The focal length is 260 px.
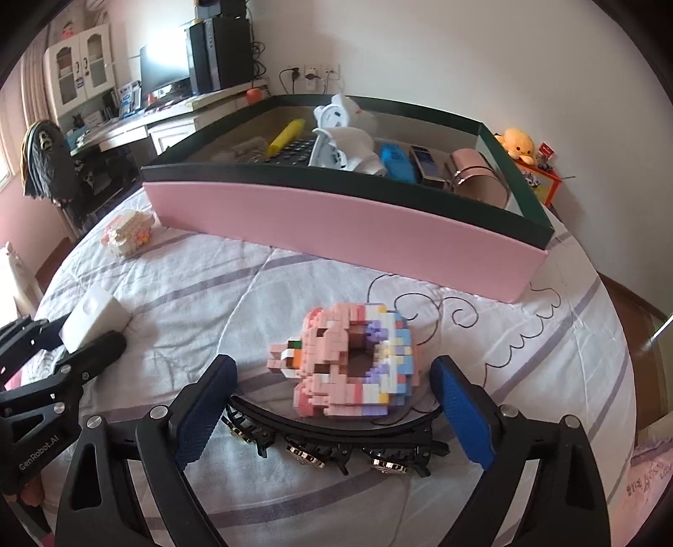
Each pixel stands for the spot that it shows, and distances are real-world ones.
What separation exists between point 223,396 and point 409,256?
0.114 m

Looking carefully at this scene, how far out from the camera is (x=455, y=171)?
0.172 m

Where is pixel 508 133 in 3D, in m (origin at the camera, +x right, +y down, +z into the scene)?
(0.710, -0.620, 0.720)

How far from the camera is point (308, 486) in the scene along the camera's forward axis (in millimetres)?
80

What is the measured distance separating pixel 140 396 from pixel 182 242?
0.115m

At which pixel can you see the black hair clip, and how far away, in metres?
(332, 438), 0.085 metres

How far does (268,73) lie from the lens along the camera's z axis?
92.8cm

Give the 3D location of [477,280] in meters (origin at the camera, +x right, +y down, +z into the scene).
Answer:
(0.083, -0.004, 0.132)

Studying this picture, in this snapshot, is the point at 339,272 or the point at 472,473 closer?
the point at 472,473

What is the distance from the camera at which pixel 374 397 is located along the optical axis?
87 mm

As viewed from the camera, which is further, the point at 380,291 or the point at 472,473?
the point at 380,291

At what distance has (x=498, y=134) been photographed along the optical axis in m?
0.802

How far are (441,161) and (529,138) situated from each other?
90.4 centimetres

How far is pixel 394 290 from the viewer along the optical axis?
5.57 inches

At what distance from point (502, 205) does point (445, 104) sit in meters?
1.073

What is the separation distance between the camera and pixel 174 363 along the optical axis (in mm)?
111

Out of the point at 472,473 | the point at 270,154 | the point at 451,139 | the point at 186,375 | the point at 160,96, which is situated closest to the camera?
the point at 472,473

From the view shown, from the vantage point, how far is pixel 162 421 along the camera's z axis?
0.060 m
